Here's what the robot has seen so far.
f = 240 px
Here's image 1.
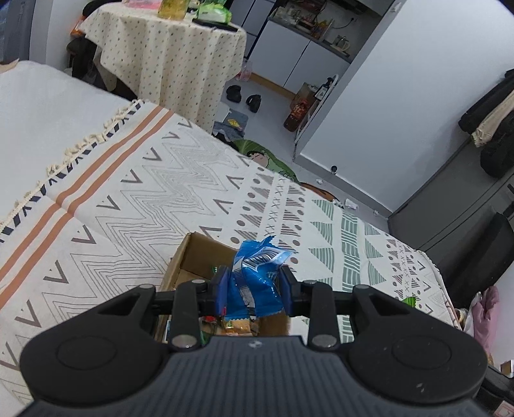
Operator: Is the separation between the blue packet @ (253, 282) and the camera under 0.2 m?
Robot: yes
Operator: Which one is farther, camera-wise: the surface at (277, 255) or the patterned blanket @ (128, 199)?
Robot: The patterned blanket @ (128, 199), it's more distant.
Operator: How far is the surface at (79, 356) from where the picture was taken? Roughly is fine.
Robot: Depth: 0.04 m.
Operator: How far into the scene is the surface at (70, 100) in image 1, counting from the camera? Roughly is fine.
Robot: Its depth is about 0.47 m.
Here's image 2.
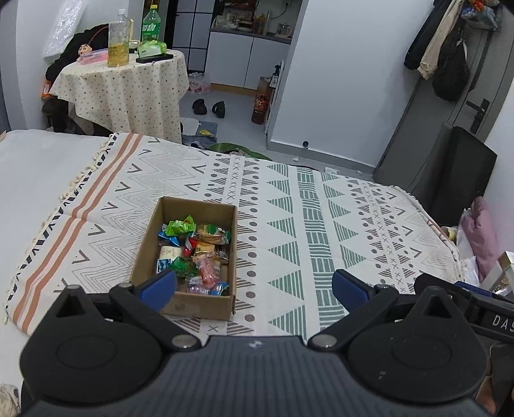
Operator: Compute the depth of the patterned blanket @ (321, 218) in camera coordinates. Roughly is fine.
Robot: Approximately 0.63 m.
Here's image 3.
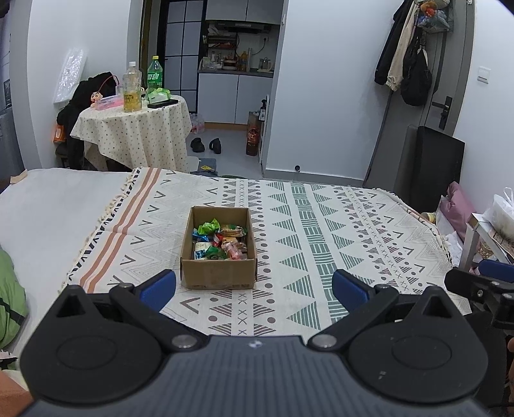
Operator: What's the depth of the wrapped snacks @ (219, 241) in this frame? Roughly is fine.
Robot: 0.60 m.
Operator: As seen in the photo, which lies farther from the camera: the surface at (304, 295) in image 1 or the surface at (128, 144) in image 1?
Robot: The farther one is the surface at (128, 144) in image 1.
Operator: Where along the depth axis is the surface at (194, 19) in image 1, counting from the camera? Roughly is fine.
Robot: Somewhere near 0.52 m.
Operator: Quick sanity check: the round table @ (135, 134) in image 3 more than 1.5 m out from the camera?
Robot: no
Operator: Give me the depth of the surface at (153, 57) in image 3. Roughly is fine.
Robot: 0.95 m, roughly.
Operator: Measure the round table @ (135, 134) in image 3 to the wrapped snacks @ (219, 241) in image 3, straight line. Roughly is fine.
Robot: Approximately 0.66 m.
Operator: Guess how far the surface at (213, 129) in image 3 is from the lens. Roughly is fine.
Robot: 2.83 m, roughly.
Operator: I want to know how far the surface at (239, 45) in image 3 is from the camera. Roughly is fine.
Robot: Estimated at 2.65 m.
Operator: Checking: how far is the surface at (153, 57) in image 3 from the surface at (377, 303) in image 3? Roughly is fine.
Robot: About 1.33 m apart.
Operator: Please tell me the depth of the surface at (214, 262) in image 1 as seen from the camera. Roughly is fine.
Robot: It's about 0.33 m away.
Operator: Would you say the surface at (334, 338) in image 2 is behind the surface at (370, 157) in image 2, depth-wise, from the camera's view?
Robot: no
